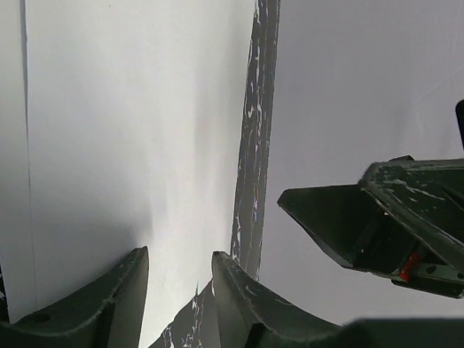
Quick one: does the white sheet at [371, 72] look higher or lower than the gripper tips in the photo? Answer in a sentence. The white sheet at [371, 72] is higher in the photo.
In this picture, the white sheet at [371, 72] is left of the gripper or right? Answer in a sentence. Relative to my fingers, the white sheet at [371, 72] is on my right.
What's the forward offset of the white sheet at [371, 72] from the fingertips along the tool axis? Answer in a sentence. The white sheet at [371, 72] lies ahead of the gripper tips, along the gripper axis, by 26.9 cm.
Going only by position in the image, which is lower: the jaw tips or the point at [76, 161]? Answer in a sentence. The jaw tips are lower in the image.
